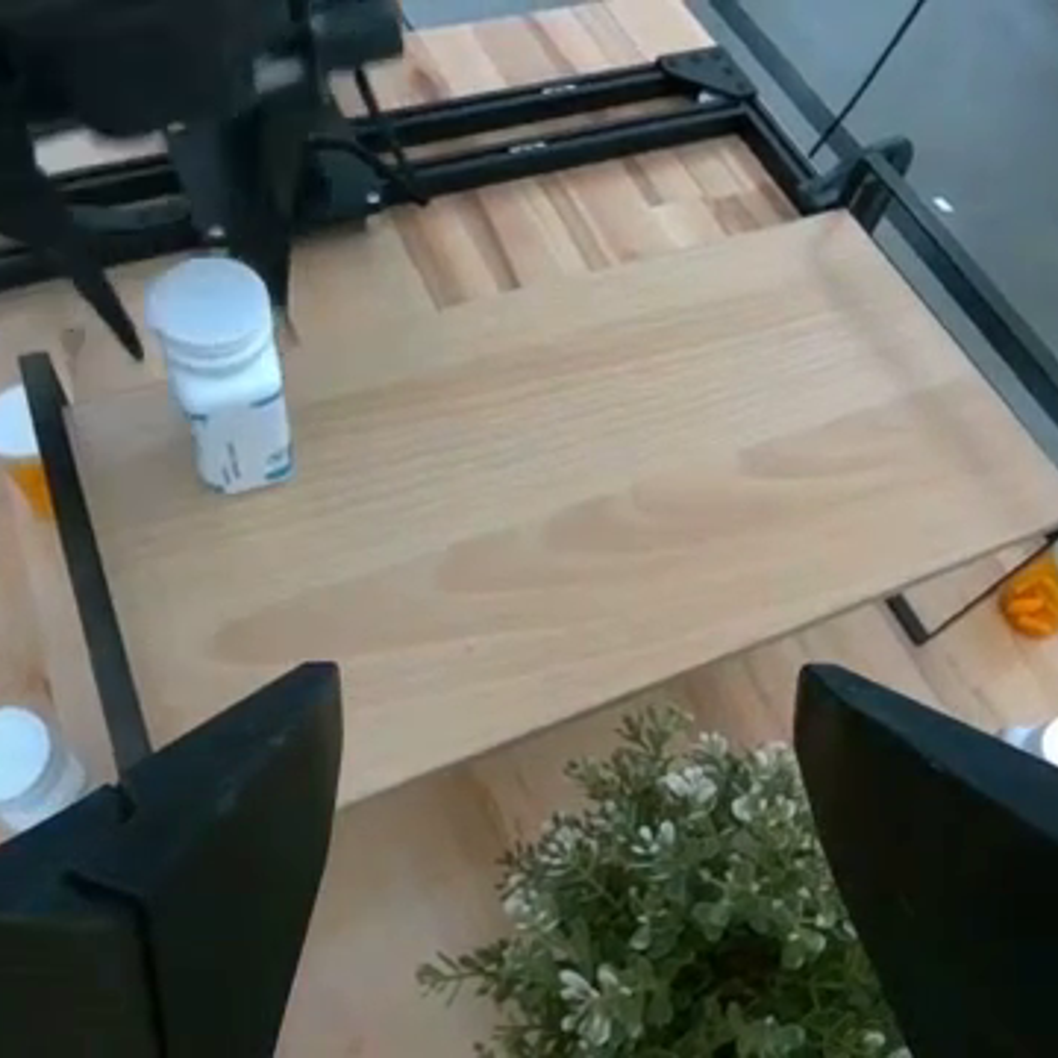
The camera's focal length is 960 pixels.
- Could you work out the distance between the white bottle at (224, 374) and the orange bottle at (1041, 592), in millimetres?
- roughly 457 millimetres
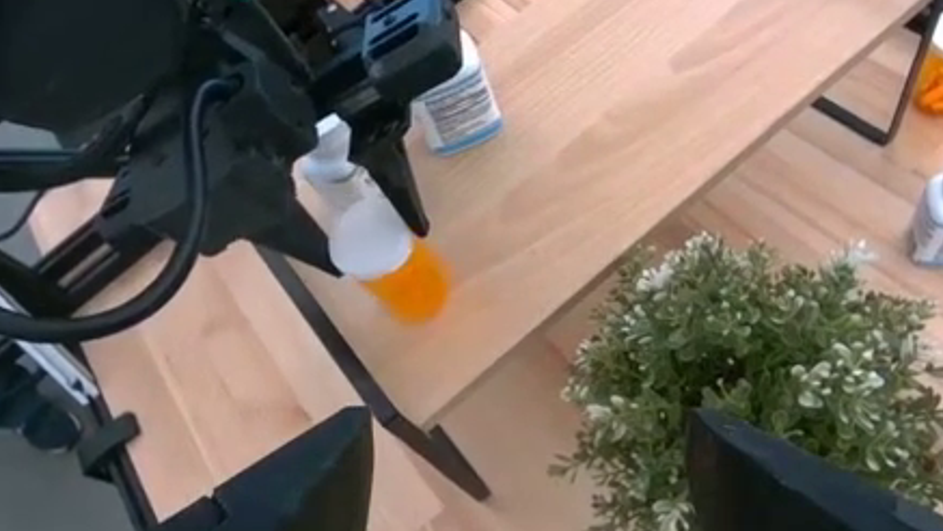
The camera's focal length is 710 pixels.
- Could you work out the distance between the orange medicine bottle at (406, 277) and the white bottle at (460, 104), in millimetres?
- roughly 122 millimetres
